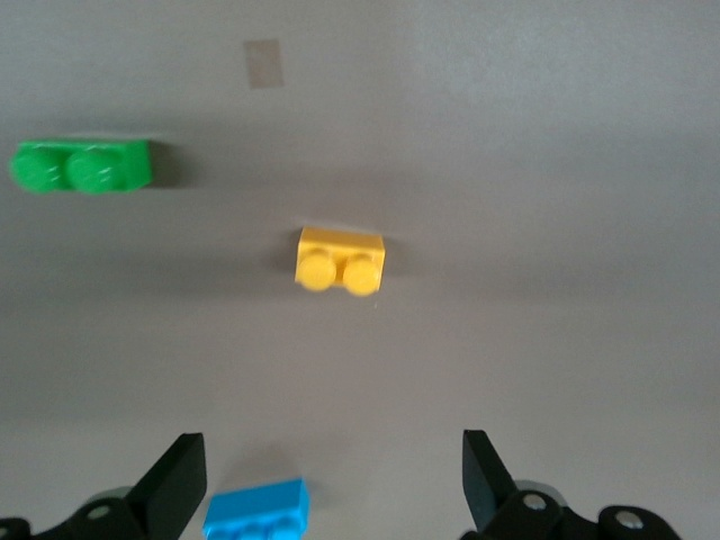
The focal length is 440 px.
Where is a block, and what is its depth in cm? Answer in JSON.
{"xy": [333, 258], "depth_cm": 31.4}
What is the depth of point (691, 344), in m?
0.409
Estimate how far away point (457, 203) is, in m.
0.342
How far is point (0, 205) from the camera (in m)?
0.318
